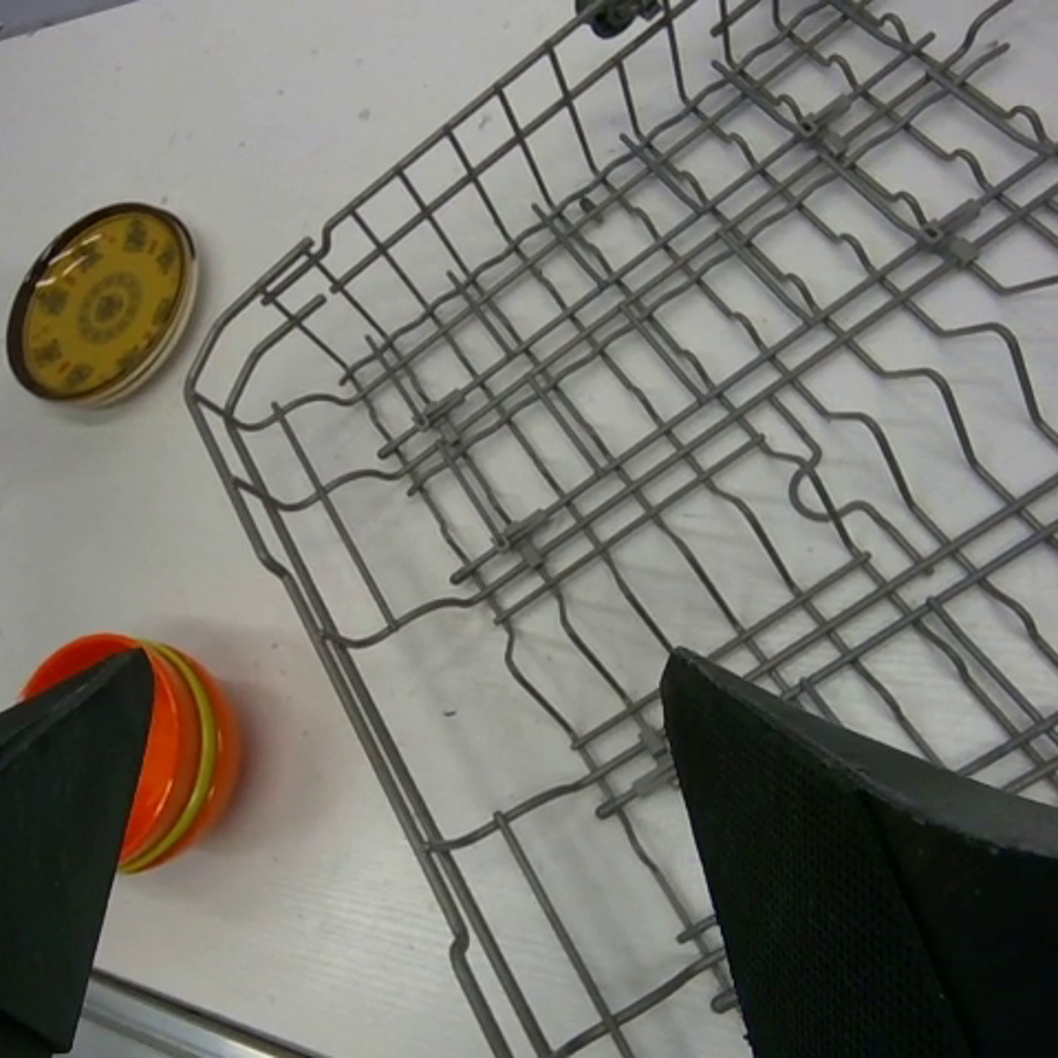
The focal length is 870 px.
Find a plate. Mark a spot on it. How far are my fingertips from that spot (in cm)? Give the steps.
Where the fingertips would meet: pixel (399, 647), depth ≈ 14.9 cm
Plate: pixel (98, 305), depth ≈ 59.7 cm
Ahead = object depth - fingertip depth = 59.7 - 14.9 = 44.8 cm
Right of the fingertips ≈ -21.3 cm
Down from the fingertips ≈ -18.2 cm
Straight-line distance = √(ahead² + right² + down²) = √(44.8² + (-21.3)² + (-18.2)²) = 52.8 cm
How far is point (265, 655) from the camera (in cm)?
47.9
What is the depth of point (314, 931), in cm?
42.2
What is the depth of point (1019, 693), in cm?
32.3
